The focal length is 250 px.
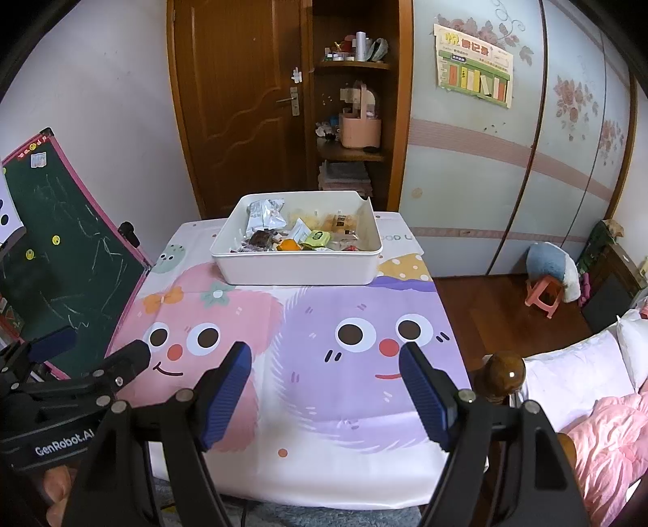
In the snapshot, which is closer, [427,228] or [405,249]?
[405,249]

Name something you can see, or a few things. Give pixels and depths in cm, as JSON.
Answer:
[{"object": "orange wrapper", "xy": [290, 244], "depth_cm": 46.4}, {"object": "brown wooden door", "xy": [239, 110], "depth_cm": 120.8}, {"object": "small yellow-green packet", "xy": [317, 238], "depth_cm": 49.3}]

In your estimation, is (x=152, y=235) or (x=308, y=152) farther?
(x=308, y=152)

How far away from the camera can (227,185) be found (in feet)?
5.16

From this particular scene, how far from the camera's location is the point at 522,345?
104.2 cm

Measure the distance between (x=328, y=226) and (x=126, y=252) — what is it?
676 mm

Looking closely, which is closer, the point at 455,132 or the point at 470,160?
the point at 455,132

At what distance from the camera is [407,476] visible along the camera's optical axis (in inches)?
8.96

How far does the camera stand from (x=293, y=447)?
0.26m

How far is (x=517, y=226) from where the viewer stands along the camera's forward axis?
3.705ft

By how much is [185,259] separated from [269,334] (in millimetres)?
326

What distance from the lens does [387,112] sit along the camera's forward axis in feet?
2.73

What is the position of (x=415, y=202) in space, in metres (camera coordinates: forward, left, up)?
(1.051, -0.416, 0.356)

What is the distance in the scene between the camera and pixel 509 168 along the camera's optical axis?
0.88m

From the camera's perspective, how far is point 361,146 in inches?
39.54

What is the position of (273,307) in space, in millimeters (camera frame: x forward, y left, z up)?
(434, 91, -50)

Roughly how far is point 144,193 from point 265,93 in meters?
0.90

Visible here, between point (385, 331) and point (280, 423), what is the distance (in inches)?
8.61
